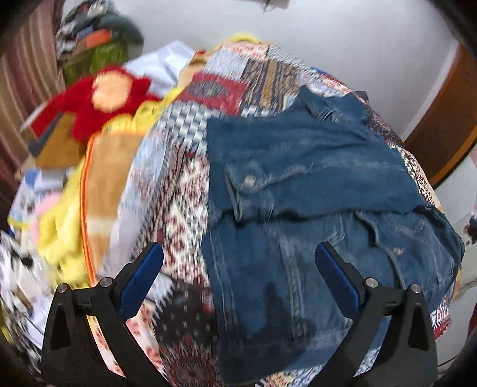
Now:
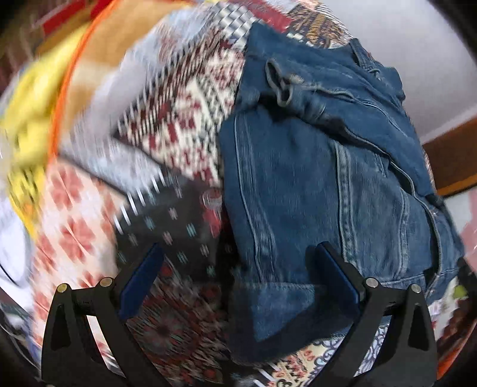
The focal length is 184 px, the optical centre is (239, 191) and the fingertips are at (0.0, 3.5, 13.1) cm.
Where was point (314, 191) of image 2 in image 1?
[269, 280]
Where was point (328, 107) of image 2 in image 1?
[277, 202]
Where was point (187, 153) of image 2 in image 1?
[185, 266]
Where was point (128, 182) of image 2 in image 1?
[152, 293]
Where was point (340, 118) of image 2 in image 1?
[290, 208]
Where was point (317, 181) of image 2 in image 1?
[272, 272]
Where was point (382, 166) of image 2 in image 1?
[341, 227]
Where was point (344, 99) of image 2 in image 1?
[296, 177]
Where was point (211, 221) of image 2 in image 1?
[208, 310]
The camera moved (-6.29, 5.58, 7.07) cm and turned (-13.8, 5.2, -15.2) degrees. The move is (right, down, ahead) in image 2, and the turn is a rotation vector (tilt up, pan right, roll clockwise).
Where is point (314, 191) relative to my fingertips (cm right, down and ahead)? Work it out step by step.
Match in image 1: (269, 280)
Lens distortion: small
Without the rotation = (269, 280) rotated by (13.8, -5.2, 15.2) degrees = (234, 232)
Parallax in x = 234 - 314 = -80 px
Pixels from centre = 234 - 239 = -5 px
Depth = (focal length × move right - pixels from centre × move ahead) / parallax = (184 × (-6.29) - (-5) × 7.07) / (-80) = (-1157.36 - (-35.35)) / (-80) = -1122.01 / (-80) = 14.0 cm
Right of the camera ≈ 6.1 cm
Down from the camera ≈ 0.0 cm
From the fingertips = (right, down, depth) - fingertips = (6.1, 0.0, 14.0) - (0.0, 3.5, 13.1) = (6.1, -3.5, 0.9) cm
Would the fingertips close on that exact spot? no
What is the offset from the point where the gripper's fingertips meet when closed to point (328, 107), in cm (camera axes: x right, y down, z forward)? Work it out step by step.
Match in image 1: (277, 202)
Lens distortion: too large to triangulate
Depth ≈ 16.6 cm
Right of the camera ≈ 9.6 cm
Down from the camera ≈ -9.1 cm
From the fingertips = (right, down, depth) - fingertips = (9.6, -9.1, 16.6) - (0.0, 3.5, 13.1) = (9.6, -12.6, 3.5) cm
Would the fingertips close on that exact spot? no
